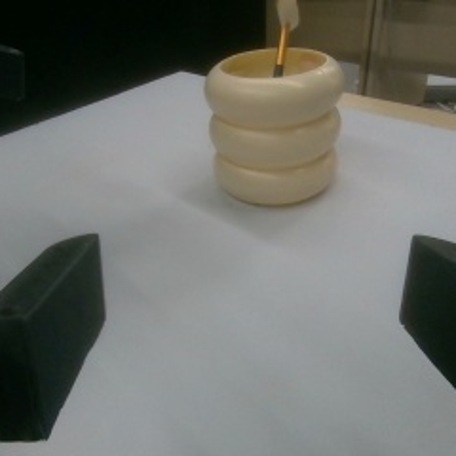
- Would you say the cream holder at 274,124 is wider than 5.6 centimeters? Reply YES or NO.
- YES
